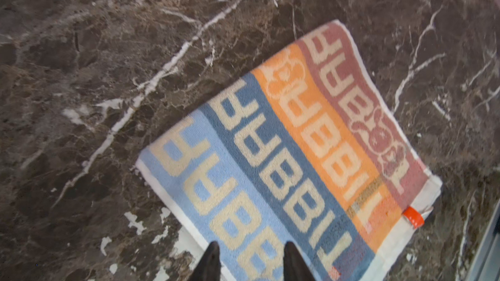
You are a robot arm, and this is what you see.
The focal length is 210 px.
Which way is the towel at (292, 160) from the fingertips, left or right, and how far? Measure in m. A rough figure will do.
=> 0.05 right
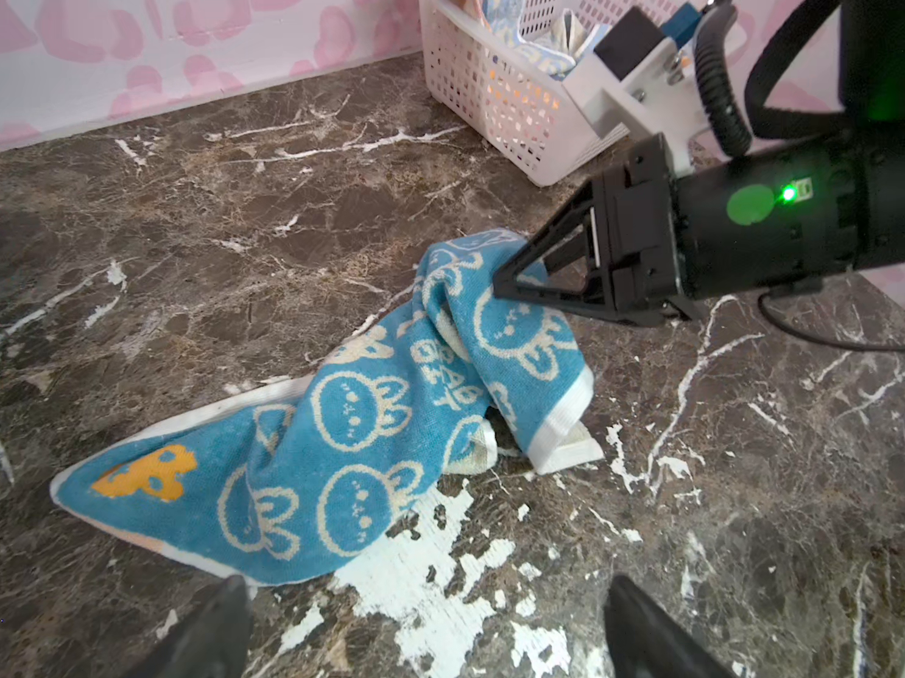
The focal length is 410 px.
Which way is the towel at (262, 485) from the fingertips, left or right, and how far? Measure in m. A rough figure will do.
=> 0.09 left
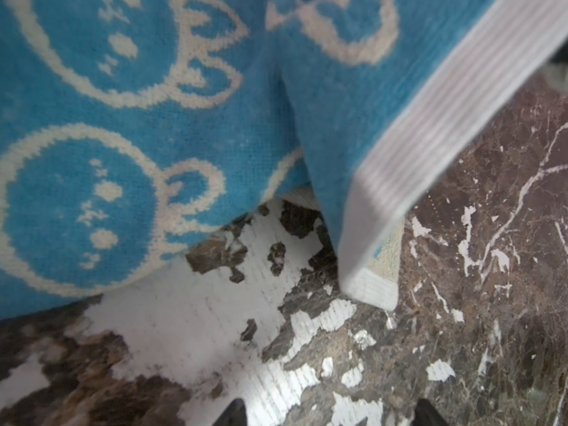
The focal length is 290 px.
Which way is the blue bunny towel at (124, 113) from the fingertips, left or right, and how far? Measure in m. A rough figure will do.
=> 0.06 left
